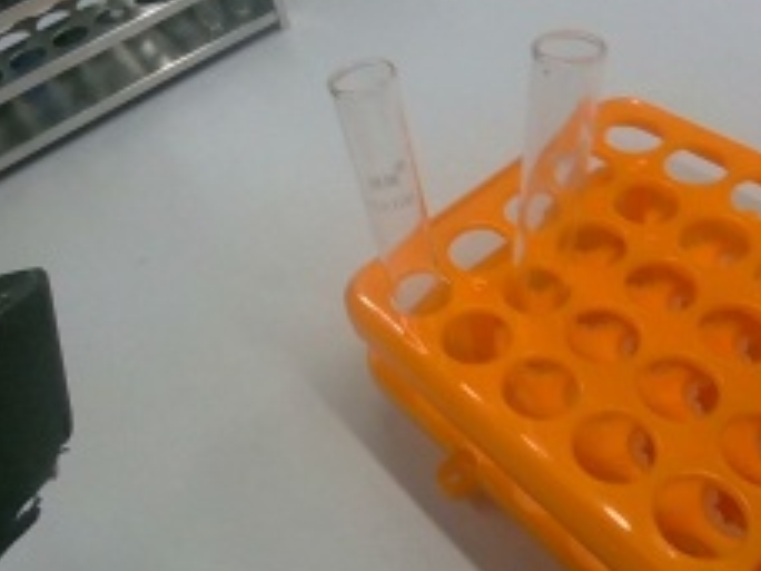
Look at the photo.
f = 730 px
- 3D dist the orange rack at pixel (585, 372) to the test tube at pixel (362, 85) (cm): 9
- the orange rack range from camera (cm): 18
